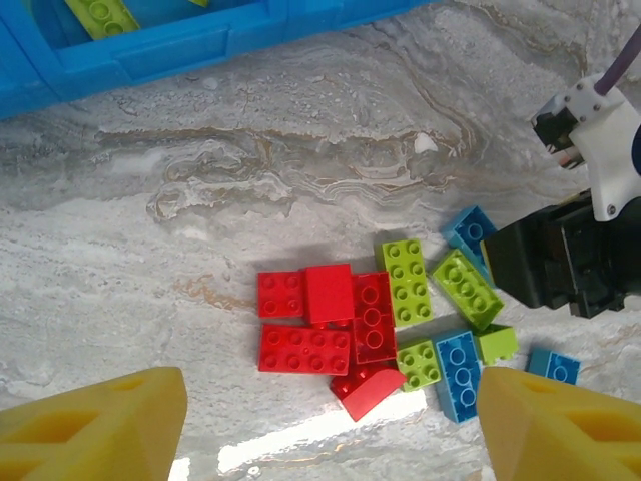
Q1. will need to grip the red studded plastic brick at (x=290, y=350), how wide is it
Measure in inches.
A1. 1.2 in

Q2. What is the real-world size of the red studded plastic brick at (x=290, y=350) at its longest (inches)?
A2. 2.5 in

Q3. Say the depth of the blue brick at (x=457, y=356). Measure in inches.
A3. 12.0 in

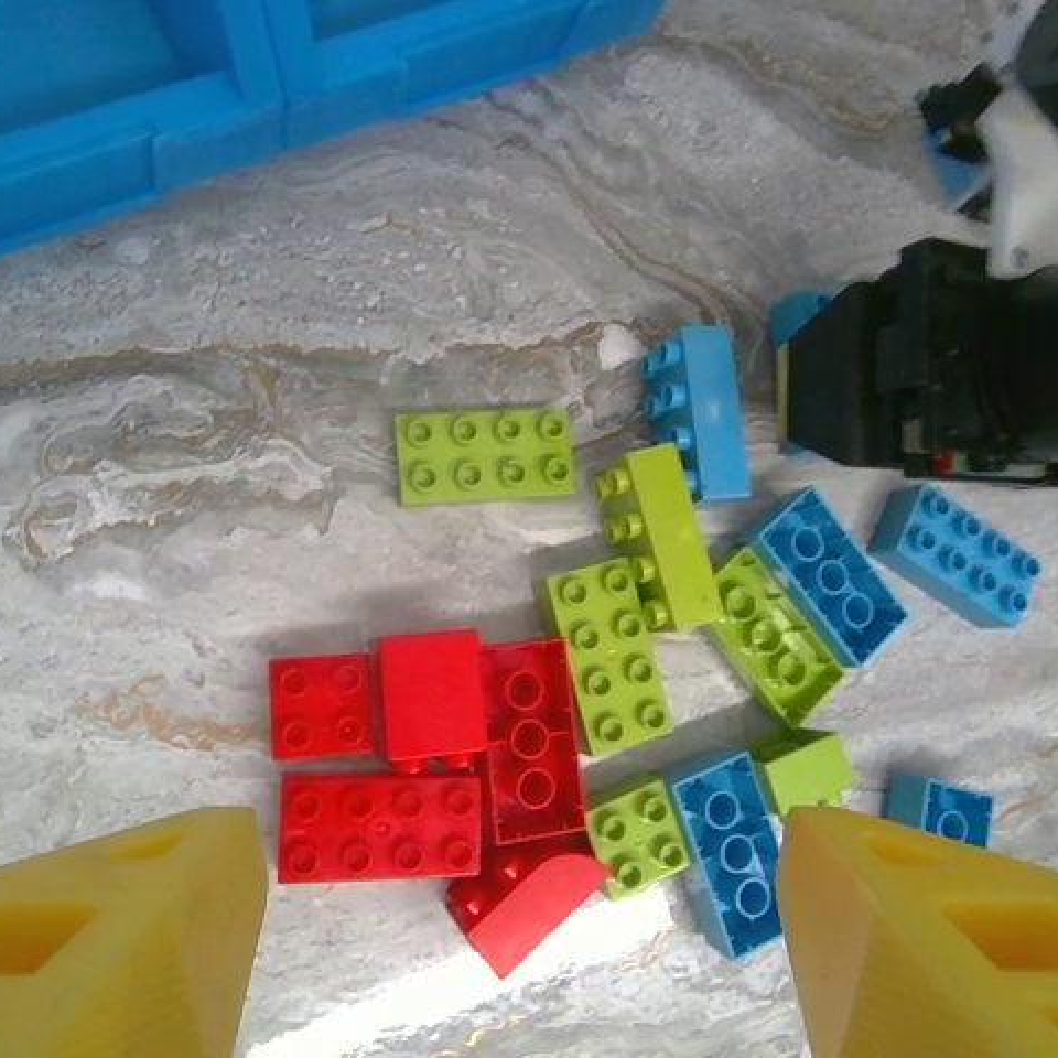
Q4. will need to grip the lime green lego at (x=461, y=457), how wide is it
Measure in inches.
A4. 1.3 in

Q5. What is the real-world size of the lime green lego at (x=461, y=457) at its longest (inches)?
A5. 2.5 in

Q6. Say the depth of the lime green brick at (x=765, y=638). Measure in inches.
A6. 12.9 in

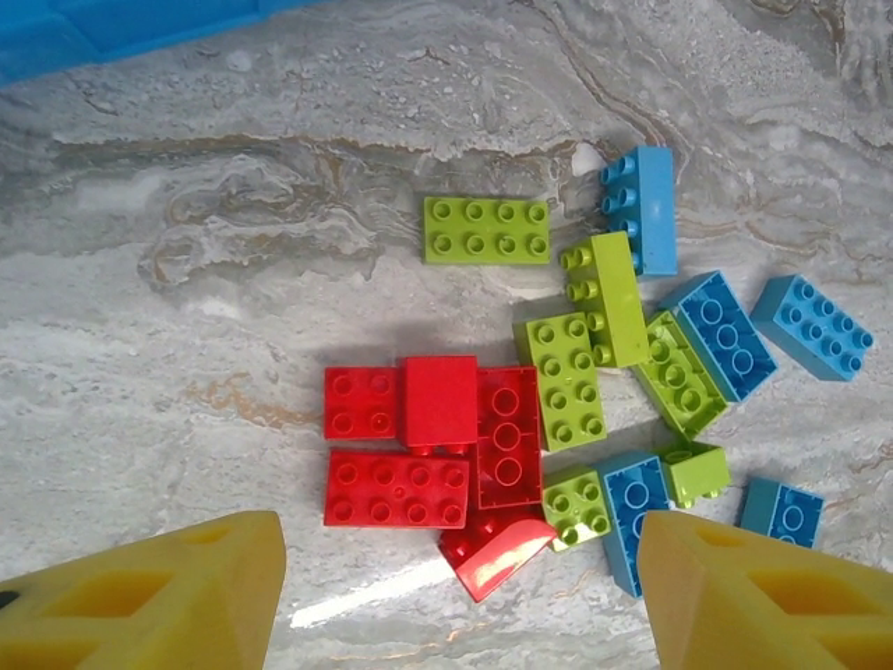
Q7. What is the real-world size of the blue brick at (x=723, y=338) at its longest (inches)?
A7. 2.6 in

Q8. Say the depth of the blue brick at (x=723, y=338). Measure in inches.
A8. 11.5 in

